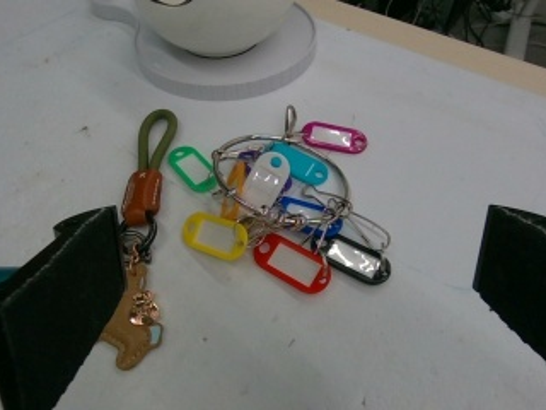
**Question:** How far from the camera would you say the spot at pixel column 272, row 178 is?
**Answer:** around 22.4 centimetres

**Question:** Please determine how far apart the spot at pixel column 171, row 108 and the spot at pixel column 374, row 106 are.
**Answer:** around 16.3 centimetres

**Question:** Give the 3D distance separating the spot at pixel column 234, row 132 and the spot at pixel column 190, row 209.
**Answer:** around 7.6 centimetres

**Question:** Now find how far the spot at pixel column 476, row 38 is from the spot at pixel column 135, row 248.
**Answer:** around 171.8 centimetres

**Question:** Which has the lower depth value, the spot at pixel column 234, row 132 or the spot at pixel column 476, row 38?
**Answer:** the spot at pixel column 234, row 132

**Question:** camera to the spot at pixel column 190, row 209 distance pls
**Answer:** around 23.8 centimetres

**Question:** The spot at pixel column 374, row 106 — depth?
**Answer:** around 29.8 centimetres

